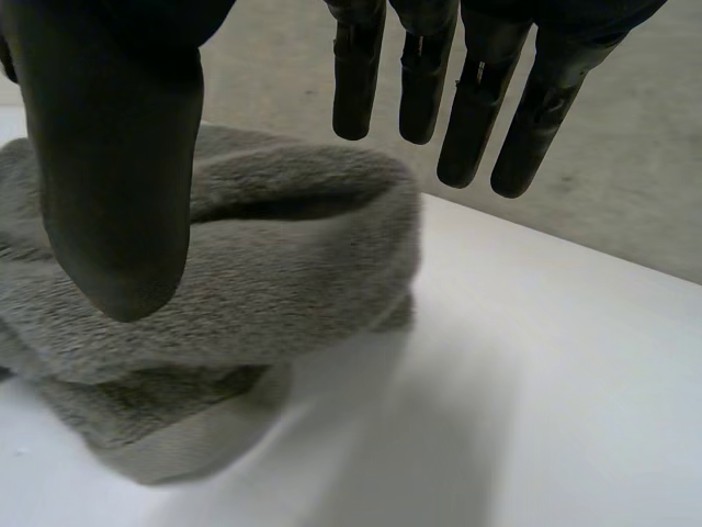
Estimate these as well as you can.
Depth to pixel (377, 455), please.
27.1 centimetres
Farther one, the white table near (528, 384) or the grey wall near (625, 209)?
the grey wall
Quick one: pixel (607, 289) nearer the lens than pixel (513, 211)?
yes
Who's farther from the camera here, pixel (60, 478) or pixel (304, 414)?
pixel (304, 414)
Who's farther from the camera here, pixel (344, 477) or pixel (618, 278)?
pixel (618, 278)
